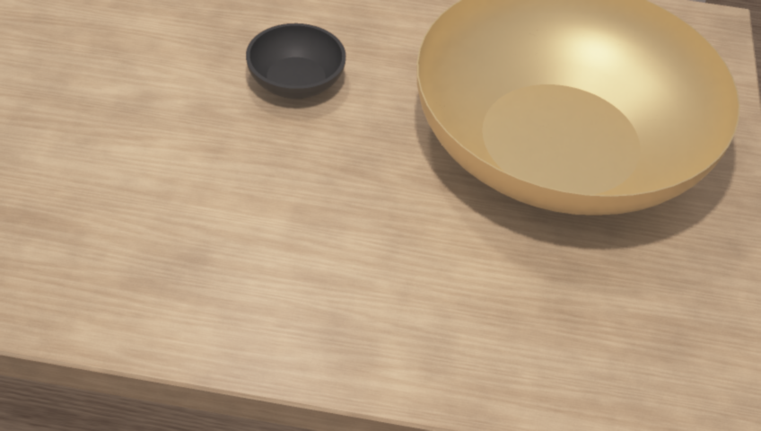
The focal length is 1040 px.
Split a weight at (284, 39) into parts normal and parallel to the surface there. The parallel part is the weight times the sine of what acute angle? 62 degrees.
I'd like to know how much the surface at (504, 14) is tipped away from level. 60 degrees.
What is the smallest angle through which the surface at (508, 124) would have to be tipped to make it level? 0 degrees.
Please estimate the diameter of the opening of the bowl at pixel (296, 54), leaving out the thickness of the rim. 7.6cm.
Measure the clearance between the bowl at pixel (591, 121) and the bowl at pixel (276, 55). 6.7cm.
